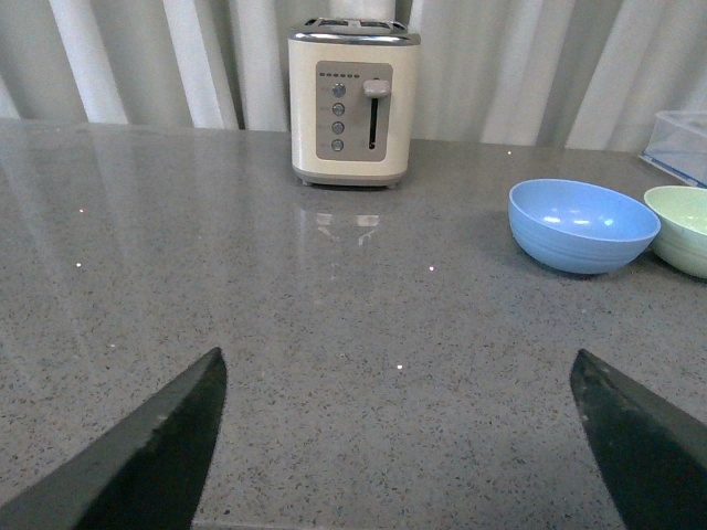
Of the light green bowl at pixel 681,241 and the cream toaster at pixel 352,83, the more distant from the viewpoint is the cream toaster.
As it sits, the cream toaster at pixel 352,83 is 177 millimetres tall.
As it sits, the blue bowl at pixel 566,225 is 58 millimetres tall.
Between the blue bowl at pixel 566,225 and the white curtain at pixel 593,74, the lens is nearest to the blue bowl.
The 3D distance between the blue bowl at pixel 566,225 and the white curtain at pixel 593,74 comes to 402 millimetres.
